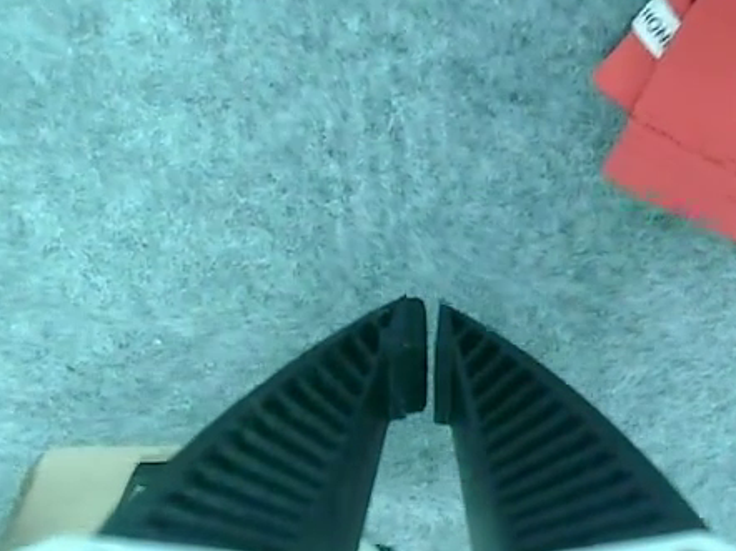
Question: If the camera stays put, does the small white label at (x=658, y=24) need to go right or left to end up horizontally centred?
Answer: Left

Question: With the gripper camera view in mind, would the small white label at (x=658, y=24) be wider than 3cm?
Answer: No

